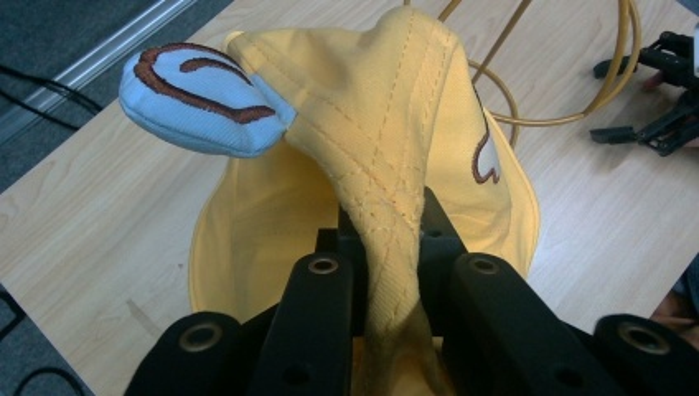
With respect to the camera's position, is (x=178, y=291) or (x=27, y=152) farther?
(x=27, y=152)

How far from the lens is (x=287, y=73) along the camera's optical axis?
0.360ft

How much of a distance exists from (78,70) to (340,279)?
4.496 ft

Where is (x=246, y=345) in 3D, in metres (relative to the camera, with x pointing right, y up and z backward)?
(-0.018, -0.026, -0.063)

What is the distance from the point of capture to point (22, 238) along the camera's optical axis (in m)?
0.39

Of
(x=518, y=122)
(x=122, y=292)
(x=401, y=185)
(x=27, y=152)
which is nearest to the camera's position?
(x=401, y=185)

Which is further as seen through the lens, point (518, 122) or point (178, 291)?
point (518, 122)

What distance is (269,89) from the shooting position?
0.344ft

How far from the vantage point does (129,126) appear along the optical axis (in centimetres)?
41.1

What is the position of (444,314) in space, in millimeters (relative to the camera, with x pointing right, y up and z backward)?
(22, -27, -82)

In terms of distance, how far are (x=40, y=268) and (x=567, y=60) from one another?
2.133ft

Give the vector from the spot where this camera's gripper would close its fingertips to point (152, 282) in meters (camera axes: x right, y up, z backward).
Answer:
(-0.218, -0.082, -0.263)

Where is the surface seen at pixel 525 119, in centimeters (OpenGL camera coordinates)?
(20.7, 9.3, -42.1)

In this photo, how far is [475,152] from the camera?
148mm

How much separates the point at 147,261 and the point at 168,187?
8.3 cm

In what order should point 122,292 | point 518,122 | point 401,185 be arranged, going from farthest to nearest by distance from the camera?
point 518,122, point 122,292, point 401,185

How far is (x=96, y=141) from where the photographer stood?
407 mm

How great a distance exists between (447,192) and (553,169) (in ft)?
1.06

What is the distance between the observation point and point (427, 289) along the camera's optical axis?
8.4 centimetres

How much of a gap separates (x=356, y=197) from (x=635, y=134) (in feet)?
1.39

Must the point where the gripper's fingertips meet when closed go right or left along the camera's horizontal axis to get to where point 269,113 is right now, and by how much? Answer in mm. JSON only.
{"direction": "left", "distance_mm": 31}

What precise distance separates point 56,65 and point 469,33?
4.076 feet

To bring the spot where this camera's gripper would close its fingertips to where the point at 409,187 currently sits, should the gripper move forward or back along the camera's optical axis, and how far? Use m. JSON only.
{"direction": "back", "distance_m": 0.024}

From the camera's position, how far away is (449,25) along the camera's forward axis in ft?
1.46

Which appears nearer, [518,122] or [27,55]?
[518,122]

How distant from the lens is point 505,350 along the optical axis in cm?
5.3

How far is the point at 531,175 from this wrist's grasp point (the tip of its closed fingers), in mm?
356
